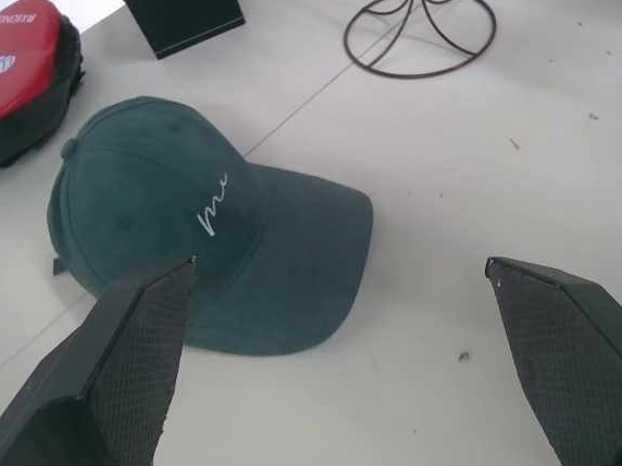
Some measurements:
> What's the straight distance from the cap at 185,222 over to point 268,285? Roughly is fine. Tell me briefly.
Just about 7 cm.
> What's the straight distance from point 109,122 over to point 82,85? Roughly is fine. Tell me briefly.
Just about 32 cm.
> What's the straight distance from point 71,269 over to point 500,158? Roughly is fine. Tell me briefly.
Just about 34 cm.
